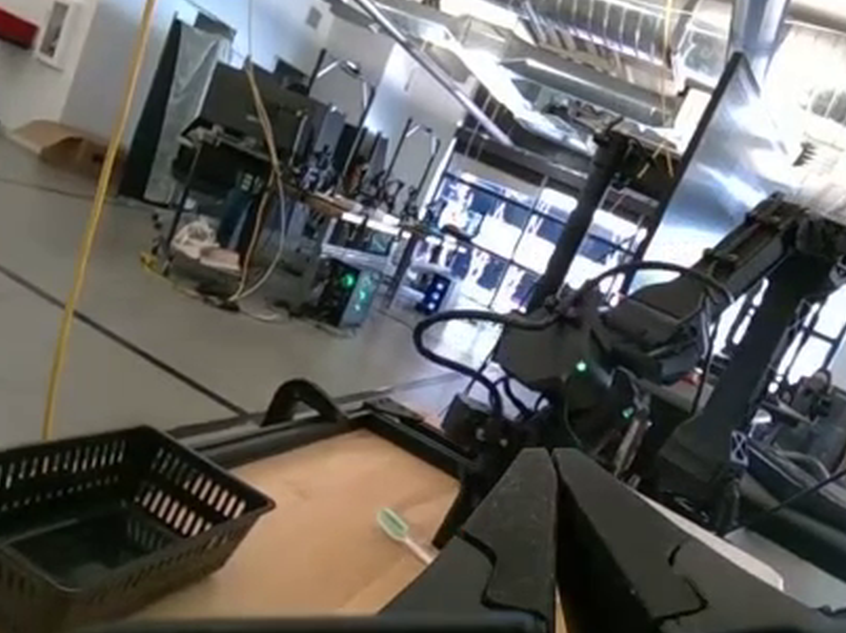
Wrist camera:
### Measure the sideways offset of the black basket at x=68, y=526 from the jaws. Measure in centimetres. Digits only. Use signs: + is right.
-25.4

### depth from camera for the black basket
Measure in centimetres. Digits only.
39.6

